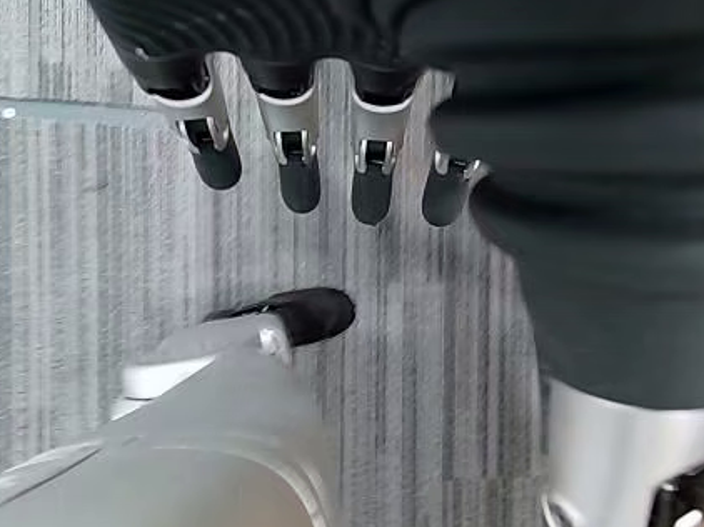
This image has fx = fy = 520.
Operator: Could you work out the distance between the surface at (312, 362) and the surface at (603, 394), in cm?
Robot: About 56.1 cm, straight-line.
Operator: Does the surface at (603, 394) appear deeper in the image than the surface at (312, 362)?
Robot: Nope.
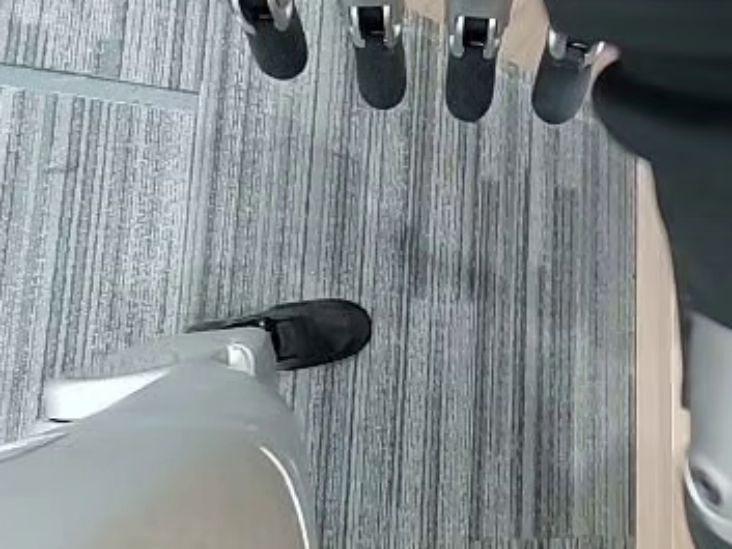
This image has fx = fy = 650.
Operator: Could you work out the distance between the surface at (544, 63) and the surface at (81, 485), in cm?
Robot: About 15.1 cm, straight-line.
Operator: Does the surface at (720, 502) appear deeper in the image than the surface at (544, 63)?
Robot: Nope.
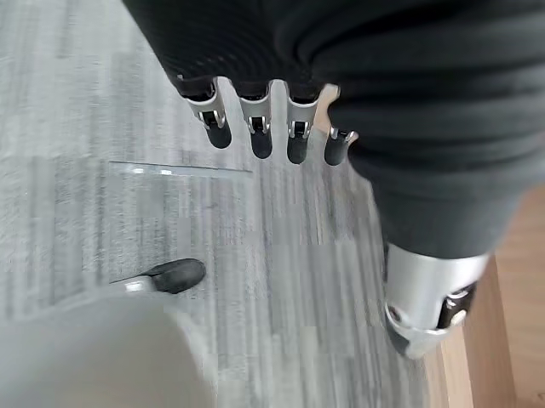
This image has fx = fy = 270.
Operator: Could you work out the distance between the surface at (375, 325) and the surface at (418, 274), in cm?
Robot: About 77.2 cm, straight-line.
